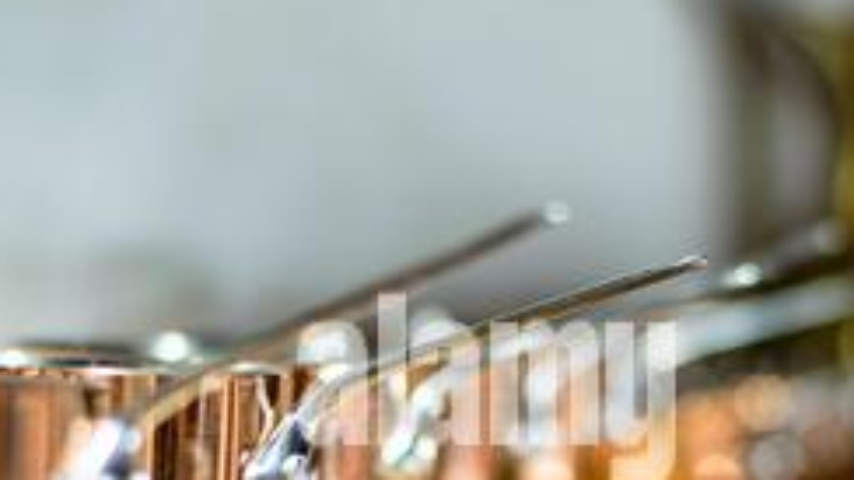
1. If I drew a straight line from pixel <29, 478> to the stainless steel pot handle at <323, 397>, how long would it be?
About 4.2 inches apart.
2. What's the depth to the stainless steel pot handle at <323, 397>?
Around 30.2 inches.
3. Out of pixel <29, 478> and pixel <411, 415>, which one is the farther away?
It would be pixel <411, 415>.
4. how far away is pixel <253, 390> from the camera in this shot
I'd estimate 30.5 inches.
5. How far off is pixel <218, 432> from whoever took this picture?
It's roughly 29.8 inches from the lens.
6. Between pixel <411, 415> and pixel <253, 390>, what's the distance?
Best guess: 3.9 inches.
